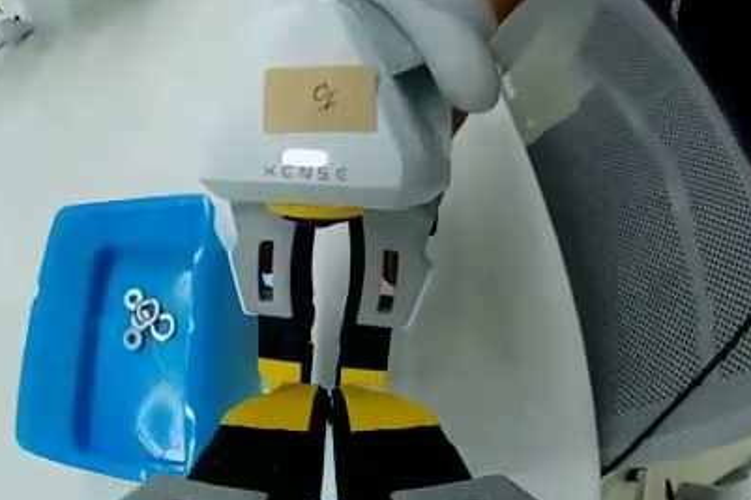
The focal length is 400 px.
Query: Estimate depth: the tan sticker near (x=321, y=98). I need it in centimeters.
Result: 8.5 centimeters.
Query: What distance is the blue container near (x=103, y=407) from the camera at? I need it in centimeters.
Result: 20.7 centimeters.
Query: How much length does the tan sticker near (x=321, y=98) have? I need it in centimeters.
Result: 2.5 centimeters.
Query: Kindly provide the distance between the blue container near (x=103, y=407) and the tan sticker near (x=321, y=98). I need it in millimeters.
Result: 245 millimeters.
